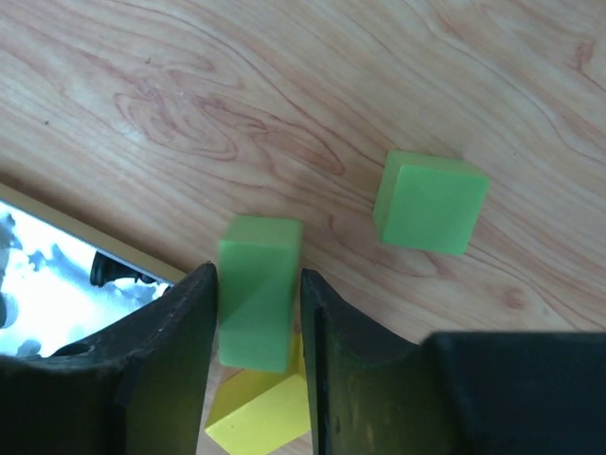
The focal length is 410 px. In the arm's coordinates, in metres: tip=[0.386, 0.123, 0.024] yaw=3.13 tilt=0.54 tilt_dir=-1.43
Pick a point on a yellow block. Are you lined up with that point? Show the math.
Yellow block: pixel (258, 417)
Spot straight below the gripper: (257, 274)
Gap right in the picture ≈ 0.002 m
Gap up in the picture ≈ -0.052 m
Picture right, in the arm's axes = (cos(yaw), sin(yaw)) = (cos(3.13), sin(3.13)) = (-1.000, 0.012)
Picture up, in the arm's axes = (-sin(yaw), cos(yaw)) = (-0.012, -1.000)
Move = gap right × picture right + gap up × picture up = 0.002 × (-1.000, 0.012) + (-0.052) × (-0.012, -1.000) = (-0.001, 0.052) m
New position = tip + move = (0.386, 0.123) + (-0.001, 0.052) = (0.385, 0.175) m
Length of the move = √((-0.001)² + 0.052²) = 0.052 m
Lined up (within 0.02 m)? 0.052 ≥ 0.02, so no
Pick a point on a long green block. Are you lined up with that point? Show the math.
Long green block: pixel (261, 242)
Spot straight below the gripper: (257, 274)
Gap right in the picture ≈ 0.004 m
Gap up in the picture ≈ 0.019 m
Picture right, in the arm's axes = (cos(yaw), sin(yaw)) = (cos(3.13), sin(3.13)) = (-1.000, 0.012)
Picture up, in the arm's axes = (-sin(yaw), cos(yaw)) = (-0.012, -1.000)
Move = gap right × picture right + gap up × picture up = 0.004 × (-1.000, 0.012) + 0.019 × (-0.012, -1.000) = (-0.004, -0.019) m
New position = tip + move = (0.386, 0.123) + (-0.004, -0.019) = (0.382, 0.104) m
Length of the move = √((-0.004)² + (-0.019)²) = 0.019 m
Lined up (within 0.02 m)? 0.019 < 0.02, so yes
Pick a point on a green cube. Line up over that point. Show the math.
Green cube: pixel (435, 187)
Spot straight below the gripper: (257, 274)
Gap right in the picture ≈ 0.054 m
Gap up in the picture ≈ 0.039 m
Picture right, in the arm's axes = (cos(yaw), sin(yaw)) = (cos(3.13), sin(3.13)) = (-1.000, 0.012)
Picture up, in the arm's axes = (-sin(yaw), cos(yaw)) = (-0.012, -1.000)
Move = gap right × picture right + gap up × picture up = 0.054 × (-1.000, 0.012) + 0.039 × (-0.012, -1.000) = (-0.054, -0.038) m
New position = tip + move = (0.386, 0.123) + (-0.054, -0.038) = (0.332, 0.085) m
Length of the move = √((-0.054)² + (-0.038)²) = 0.066 m
Lined up before moving (within 0.02 m)? 0.066 ≥ 0.02, so no
